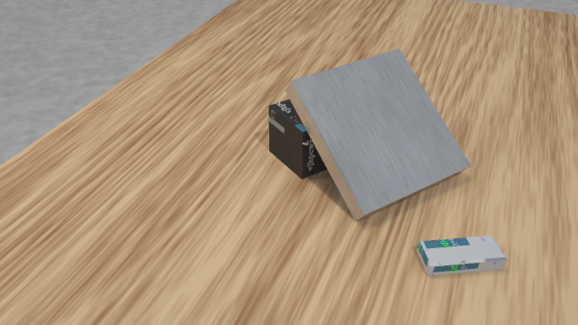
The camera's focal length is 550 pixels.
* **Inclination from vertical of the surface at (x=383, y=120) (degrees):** 55
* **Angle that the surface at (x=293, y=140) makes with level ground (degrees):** 90
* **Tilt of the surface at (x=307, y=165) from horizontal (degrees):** 90
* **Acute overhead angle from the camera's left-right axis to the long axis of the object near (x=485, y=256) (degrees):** 7
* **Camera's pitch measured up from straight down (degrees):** 55
